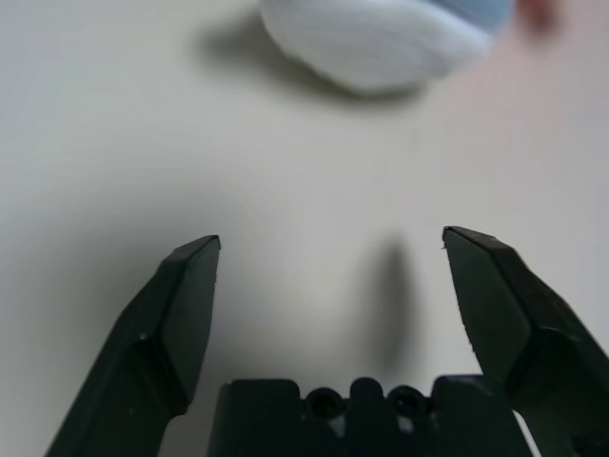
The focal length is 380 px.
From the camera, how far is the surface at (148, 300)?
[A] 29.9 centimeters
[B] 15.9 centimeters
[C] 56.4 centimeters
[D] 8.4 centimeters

[D]

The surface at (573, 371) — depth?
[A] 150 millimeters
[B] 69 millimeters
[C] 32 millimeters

[B]

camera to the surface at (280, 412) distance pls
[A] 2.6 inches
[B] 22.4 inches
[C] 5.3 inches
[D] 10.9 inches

[A]

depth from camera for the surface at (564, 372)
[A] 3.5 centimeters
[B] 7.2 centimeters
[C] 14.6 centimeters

[B]

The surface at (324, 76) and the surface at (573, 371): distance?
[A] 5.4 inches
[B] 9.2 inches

[A]

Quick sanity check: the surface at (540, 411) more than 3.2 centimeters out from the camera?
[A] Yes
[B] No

[A]

